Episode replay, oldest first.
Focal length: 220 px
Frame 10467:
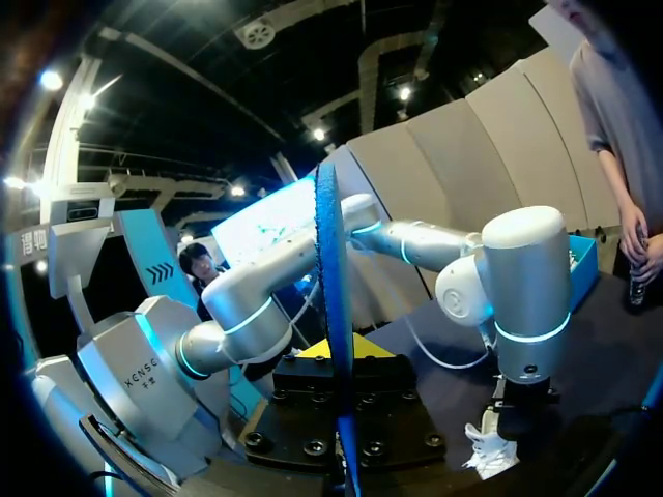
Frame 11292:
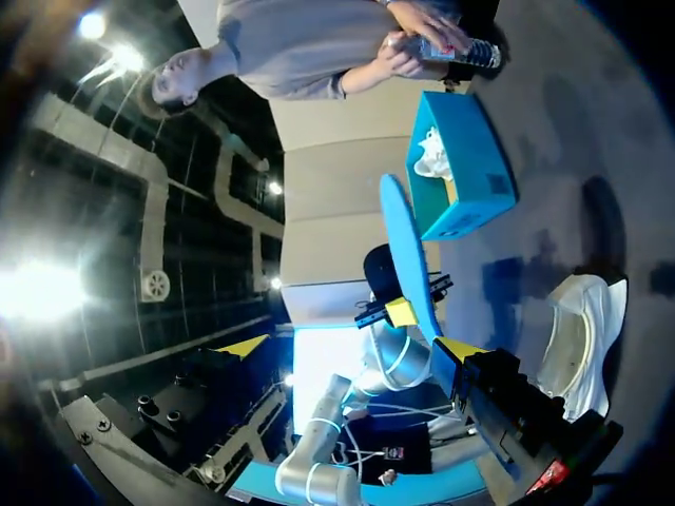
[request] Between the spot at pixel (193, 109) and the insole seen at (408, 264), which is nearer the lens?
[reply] the insole seen at (408, 264)
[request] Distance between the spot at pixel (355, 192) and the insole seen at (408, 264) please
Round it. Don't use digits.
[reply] two hundred three centimetres
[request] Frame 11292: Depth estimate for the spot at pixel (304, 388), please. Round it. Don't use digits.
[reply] one hundred sixty-eight centimetres
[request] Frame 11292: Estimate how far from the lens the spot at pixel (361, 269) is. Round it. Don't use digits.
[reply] one hundred eighty-eight centimetres
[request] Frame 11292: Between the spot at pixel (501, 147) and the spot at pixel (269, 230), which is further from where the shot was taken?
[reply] the spot at pixel (269, 230)
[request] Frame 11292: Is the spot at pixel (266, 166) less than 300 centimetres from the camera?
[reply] no
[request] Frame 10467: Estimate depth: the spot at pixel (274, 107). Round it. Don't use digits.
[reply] three hundred sixty-six centimetres
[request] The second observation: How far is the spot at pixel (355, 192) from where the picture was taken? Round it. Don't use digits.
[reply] two hundred nine centimetres
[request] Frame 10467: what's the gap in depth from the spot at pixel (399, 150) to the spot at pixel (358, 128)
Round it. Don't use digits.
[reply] three hundred nine centimetres
